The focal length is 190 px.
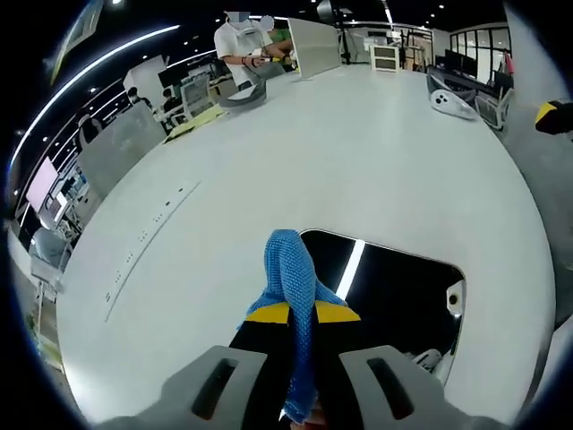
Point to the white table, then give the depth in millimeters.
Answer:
(359, 151), 246 millimeters

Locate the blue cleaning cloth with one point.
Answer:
[291, 269]

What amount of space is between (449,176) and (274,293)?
0.249m

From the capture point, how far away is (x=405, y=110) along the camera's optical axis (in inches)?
13.18

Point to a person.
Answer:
[243,39]

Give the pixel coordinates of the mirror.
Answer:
(394, 292)

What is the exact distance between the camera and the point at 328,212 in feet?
0.613

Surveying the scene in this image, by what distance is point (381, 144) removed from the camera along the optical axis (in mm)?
250

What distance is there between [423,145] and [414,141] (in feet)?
0.054

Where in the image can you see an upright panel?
[312,47]

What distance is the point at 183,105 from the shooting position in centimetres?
163.9

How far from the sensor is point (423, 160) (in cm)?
21.2

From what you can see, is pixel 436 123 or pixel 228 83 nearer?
pixel 436 123

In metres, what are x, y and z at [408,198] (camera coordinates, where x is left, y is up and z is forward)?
(-0.119, 0.022, 0.178)

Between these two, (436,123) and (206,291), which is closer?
(206,291)

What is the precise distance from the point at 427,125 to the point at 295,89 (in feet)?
1.744

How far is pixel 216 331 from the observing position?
0.128 meters

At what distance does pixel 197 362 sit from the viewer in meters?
0.046

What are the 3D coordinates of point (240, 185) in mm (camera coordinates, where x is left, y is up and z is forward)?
(78, 45, 246)

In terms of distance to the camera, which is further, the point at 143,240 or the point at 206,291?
the point at 143,240

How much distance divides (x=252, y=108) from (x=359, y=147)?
0.429 m

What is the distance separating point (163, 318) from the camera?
0.139 metres
